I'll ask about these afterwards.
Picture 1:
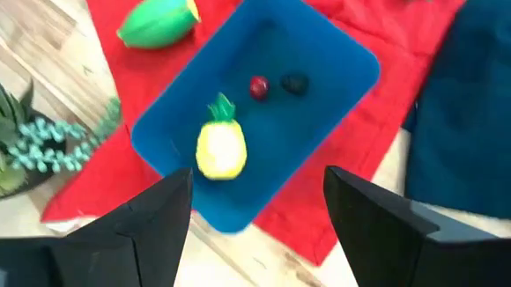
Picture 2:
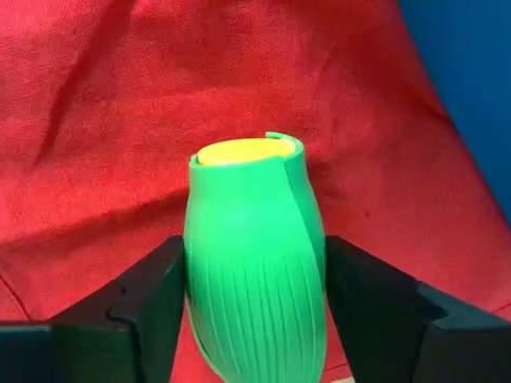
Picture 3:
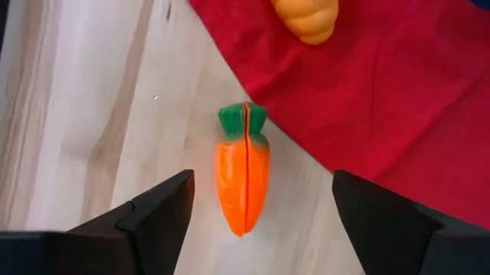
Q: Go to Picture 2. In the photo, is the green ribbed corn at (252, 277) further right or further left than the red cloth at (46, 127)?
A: right
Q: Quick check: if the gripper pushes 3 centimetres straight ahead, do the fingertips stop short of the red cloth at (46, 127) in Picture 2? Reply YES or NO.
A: NO.
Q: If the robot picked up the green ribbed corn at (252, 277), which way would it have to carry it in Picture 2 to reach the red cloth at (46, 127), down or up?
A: up
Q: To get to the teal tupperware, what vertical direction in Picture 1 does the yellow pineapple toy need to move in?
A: up
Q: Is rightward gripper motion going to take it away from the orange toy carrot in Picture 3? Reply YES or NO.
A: YES.
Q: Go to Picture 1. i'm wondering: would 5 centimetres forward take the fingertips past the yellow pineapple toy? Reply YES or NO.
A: NO.
